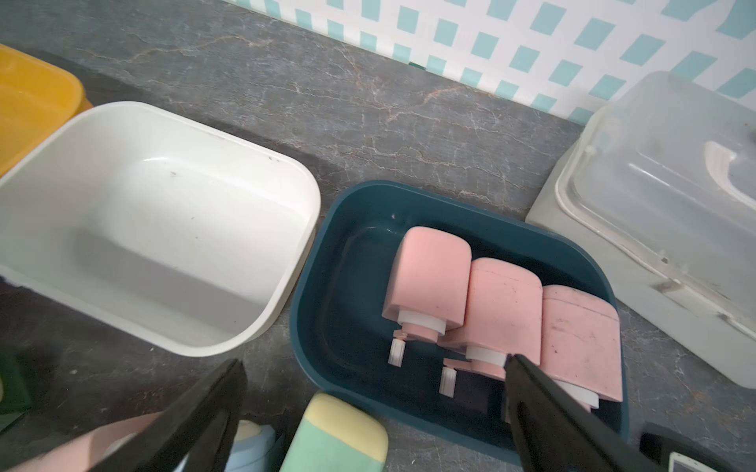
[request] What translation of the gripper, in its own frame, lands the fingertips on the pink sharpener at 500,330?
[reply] In the end effector's own frame, reaching the pink sharpener at 500,330 takes a move of 8.7 centimetres to the right, 5.2 centimetres down and 7.3 centimetres forward.
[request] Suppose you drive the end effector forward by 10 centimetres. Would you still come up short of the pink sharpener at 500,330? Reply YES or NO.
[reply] NO
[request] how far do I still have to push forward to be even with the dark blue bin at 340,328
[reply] 11.8 centimetres or so.
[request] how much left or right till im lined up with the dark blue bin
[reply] 3.2 centimetres to the left to line up with the dark blue bin.
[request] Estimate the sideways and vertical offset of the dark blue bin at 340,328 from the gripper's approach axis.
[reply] To center the dark blue bin at 340,328 on the tool axis, the gripper moves 3.2 centimetres to the left and 9.9 centimetres down.
